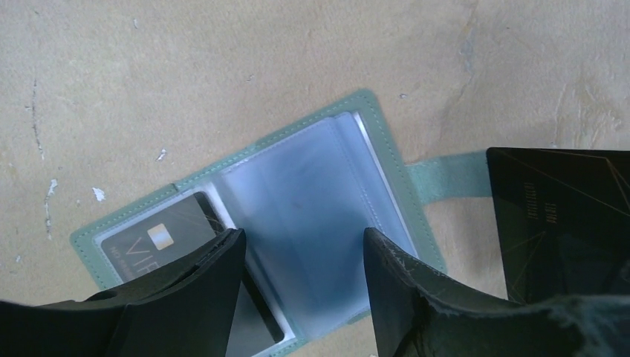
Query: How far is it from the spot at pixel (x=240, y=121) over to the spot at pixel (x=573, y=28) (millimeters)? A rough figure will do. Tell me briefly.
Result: Roughly 161 mm.
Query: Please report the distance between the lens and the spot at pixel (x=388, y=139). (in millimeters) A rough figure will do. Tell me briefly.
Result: About 148 mm from the camera.
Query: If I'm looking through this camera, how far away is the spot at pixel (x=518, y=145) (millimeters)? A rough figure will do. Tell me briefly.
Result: 155 mm, roughly.
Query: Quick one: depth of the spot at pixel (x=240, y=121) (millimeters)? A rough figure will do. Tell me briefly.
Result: It's about 149 mm away.
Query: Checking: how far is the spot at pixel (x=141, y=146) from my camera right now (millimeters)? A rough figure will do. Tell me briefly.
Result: I'd say 150 mm.
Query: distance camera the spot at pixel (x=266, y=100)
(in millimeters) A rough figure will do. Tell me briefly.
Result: Close to 148 mm.
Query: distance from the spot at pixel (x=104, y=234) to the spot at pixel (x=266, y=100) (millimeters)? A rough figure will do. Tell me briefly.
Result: My estimate is 101 mm.
